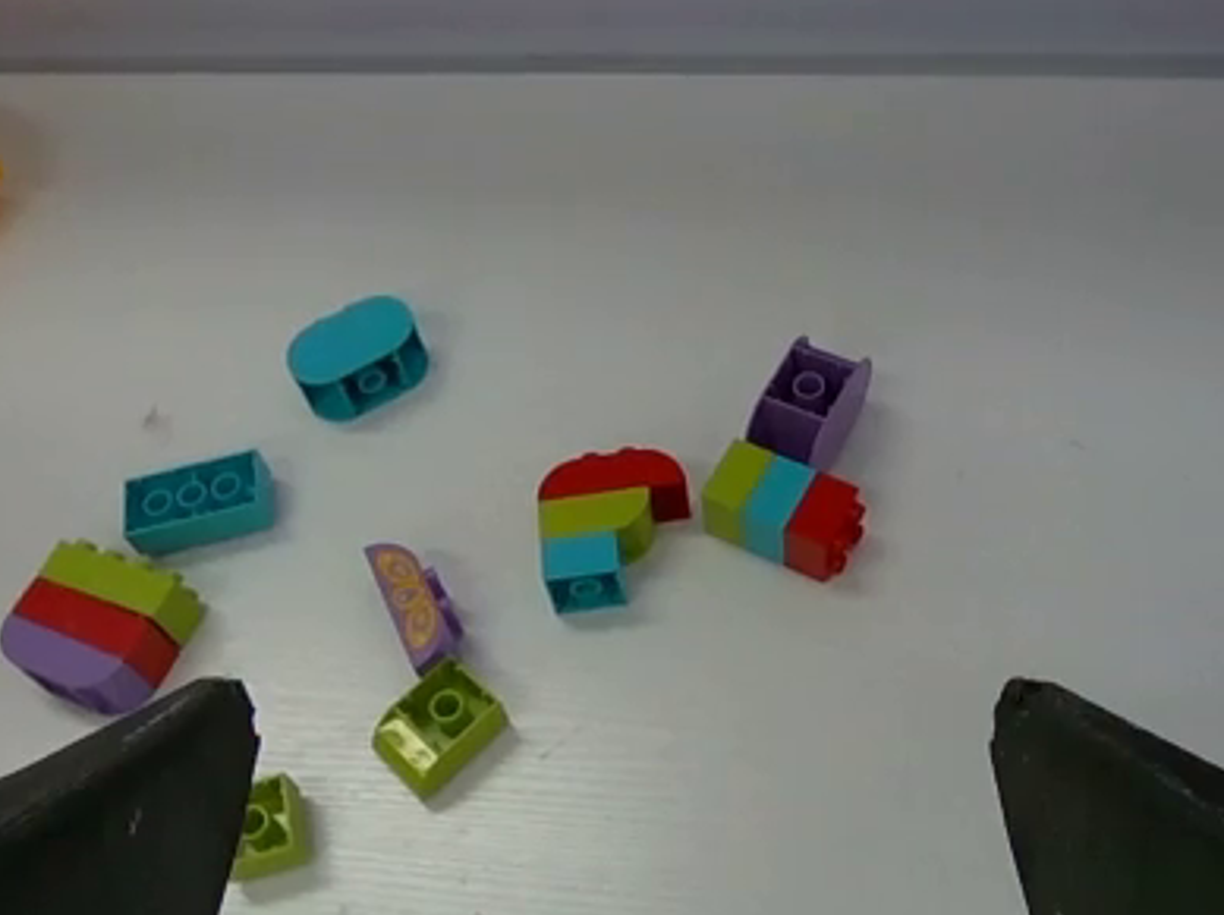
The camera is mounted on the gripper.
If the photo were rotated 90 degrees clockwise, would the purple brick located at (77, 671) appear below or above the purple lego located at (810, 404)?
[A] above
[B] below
[A] above
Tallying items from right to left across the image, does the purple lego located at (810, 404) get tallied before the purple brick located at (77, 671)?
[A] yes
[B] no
[A] yes
